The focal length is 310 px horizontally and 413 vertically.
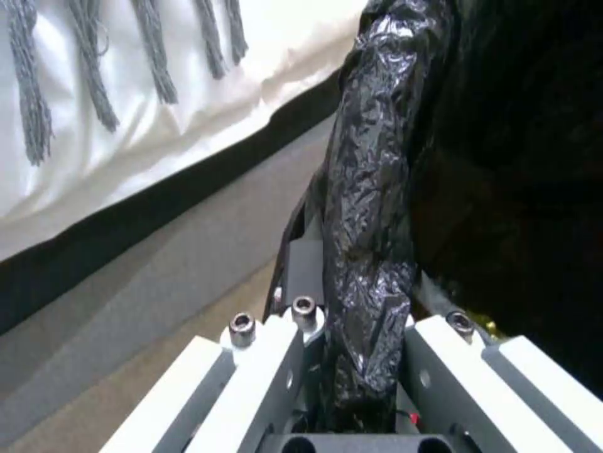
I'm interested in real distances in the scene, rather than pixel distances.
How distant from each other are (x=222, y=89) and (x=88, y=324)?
322 mm

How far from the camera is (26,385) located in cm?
40.7

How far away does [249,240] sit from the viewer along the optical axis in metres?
0.59

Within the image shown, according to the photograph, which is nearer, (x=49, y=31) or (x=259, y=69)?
(x=49, y=31)

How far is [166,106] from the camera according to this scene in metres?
0.31

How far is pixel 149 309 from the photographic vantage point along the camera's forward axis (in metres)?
0.49

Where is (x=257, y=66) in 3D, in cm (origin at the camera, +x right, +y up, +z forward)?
(-5.5, 14.5, 36.6)

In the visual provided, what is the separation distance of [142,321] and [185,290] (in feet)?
0.24

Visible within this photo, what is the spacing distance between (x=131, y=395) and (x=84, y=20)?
1.323 ft

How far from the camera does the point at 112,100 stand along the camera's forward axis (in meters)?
0.27

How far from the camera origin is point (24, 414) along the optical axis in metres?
0.42

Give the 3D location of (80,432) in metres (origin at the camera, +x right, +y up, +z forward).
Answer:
(-0.320, -0.220, 0.436)

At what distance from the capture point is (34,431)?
433 mm

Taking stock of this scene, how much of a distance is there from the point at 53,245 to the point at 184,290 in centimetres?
22.9

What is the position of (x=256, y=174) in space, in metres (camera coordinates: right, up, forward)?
(-0.082, 0.071, 0.545)

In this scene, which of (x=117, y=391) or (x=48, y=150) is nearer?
(x=48, y=150)

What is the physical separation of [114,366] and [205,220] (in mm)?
226

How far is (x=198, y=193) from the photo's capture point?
451mm

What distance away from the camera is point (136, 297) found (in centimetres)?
46.8

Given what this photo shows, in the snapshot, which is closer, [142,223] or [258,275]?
[142,223]

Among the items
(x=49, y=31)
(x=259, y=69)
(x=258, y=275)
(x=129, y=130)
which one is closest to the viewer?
(x=49, y=31)

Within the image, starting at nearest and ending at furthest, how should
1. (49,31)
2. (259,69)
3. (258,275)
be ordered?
1. (49,31)
2. (259,69)
3. (258,275)

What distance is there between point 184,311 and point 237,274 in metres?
0.11
